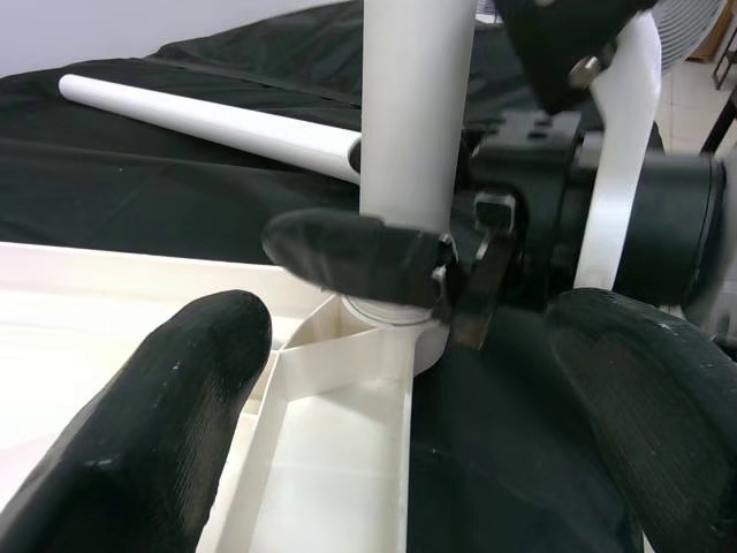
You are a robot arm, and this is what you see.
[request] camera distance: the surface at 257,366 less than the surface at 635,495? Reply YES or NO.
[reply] NO.
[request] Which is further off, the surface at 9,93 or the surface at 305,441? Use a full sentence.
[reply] Of the surface at 9,93 and the surface at 305,441, the more distant from the viewpoint is the surface at 9,93.
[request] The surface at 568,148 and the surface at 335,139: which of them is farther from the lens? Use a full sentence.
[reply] Out of the surface at 568,148 and the surface at 335,139, the one further from the camera is the surface at 335,139.
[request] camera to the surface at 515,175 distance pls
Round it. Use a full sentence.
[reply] The surface at 515,175 lies at roughly 13 centimetres from the camera.
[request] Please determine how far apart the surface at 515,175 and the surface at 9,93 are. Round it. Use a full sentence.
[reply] The real-world distance between the surface at 515,175 and the surface at 9,93 is approximately 47 centimetres.
